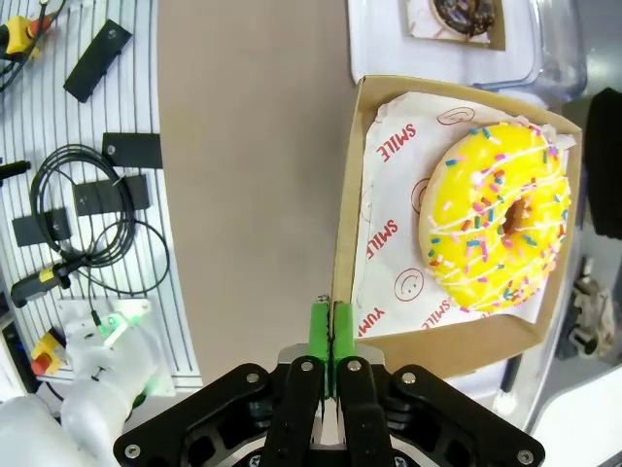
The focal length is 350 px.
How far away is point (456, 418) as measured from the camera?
3.19 inches

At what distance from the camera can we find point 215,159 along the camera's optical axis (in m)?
0.42

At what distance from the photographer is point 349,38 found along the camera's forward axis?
391mm

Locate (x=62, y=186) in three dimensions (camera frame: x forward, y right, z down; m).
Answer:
(0.540, -0.466, -0.102)

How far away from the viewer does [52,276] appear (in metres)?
0.55

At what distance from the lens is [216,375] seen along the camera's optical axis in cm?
51.3

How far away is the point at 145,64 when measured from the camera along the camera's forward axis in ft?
1.65

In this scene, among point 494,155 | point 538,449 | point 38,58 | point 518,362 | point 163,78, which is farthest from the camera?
point 38,58

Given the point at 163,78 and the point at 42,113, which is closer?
the point at 163,78

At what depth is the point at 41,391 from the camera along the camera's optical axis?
26.11 inches

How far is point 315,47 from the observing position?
39.2cm

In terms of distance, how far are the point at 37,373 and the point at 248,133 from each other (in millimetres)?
656

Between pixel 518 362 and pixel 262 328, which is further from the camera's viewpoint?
pixel 262 328

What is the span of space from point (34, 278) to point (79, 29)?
489 millimetres

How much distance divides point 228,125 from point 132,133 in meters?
0.23

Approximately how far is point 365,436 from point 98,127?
64.4 centimetres

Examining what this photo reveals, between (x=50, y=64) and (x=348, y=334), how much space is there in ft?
2.37

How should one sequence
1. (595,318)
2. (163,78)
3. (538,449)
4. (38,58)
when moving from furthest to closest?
(595,318)
(38,58)
(163,78)
(538,449)

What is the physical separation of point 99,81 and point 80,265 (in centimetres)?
33.6

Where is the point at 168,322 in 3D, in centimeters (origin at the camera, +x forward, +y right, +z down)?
(64.0, -28.0, 15.9)

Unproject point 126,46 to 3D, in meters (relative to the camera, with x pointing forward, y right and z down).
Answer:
(0.492, -0.324, -0.341)

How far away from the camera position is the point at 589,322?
1070mm
